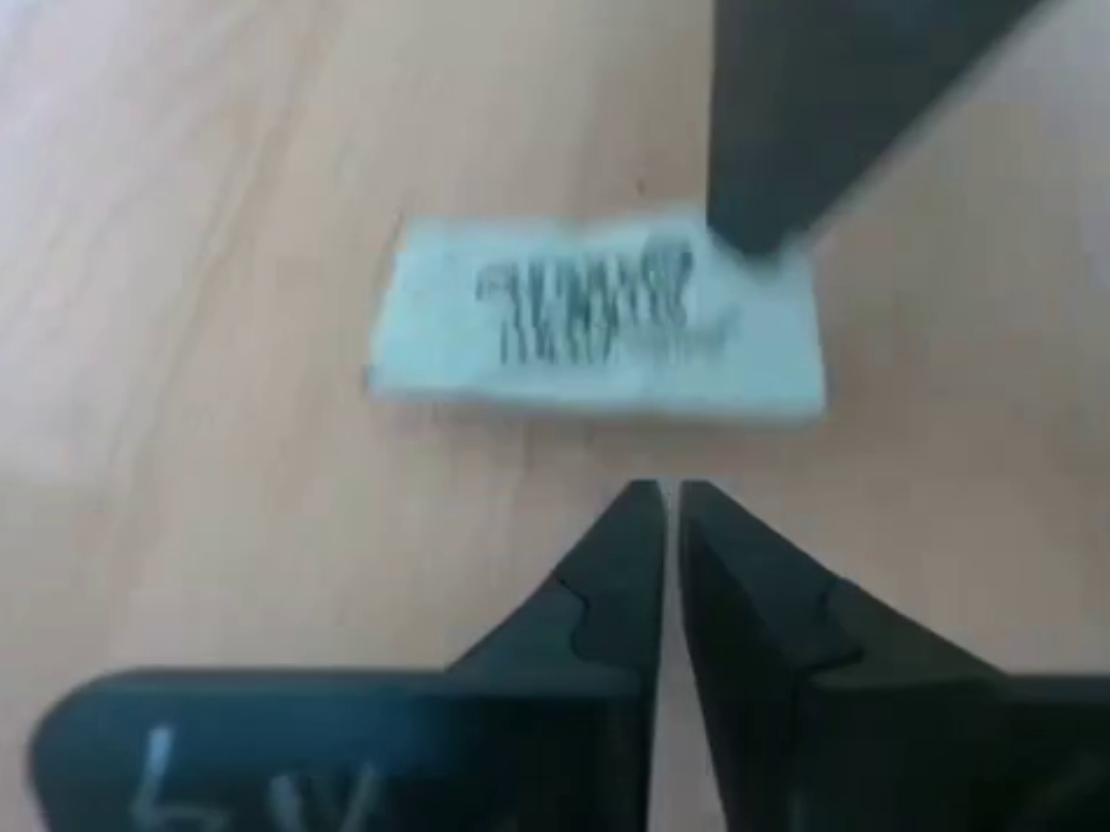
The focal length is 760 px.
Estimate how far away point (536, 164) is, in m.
0.13
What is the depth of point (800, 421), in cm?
12.2
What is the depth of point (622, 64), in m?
0.14
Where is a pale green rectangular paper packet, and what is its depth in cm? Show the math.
Position in the image: (606, 319)
Edge pixels: (384, 300), (814, 320)
Size in pixels = √((814 − 384)² + (320 − 300)²) = 430 px
Physical size ≈ 6.3 cm
Distance = focal length × physical size / size in pixels = 760 × 6.3 / 430 = 11.1 cm
